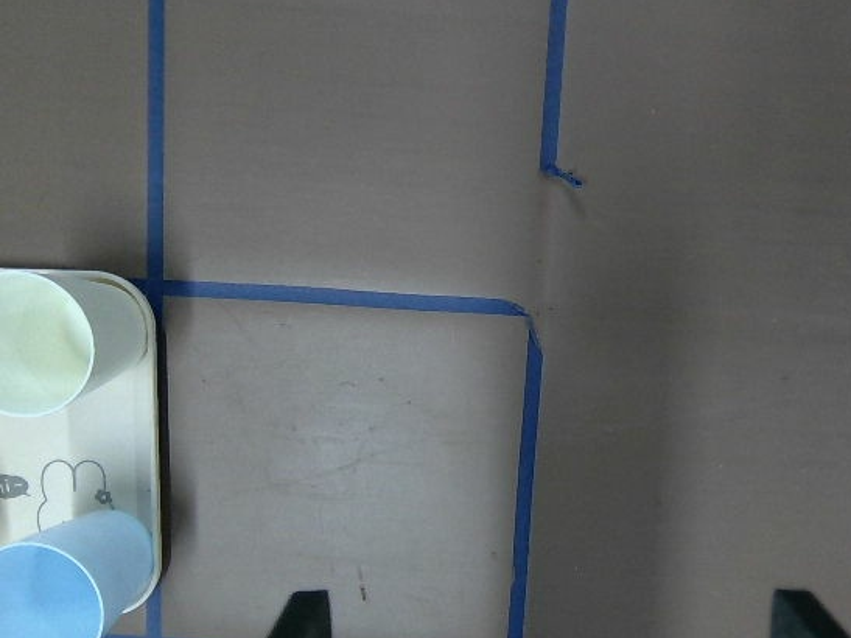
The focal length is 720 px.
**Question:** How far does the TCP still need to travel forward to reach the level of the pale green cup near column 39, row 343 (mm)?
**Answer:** 298 mm

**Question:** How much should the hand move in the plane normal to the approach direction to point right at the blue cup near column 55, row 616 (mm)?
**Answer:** left: 281 mm, down: 134 mm

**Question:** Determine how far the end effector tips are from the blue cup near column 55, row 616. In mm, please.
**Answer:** 405 mm

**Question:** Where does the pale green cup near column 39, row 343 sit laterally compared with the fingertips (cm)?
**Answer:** left: 31 cm

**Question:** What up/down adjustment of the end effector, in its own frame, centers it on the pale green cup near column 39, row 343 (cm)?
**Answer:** up: 3 cm

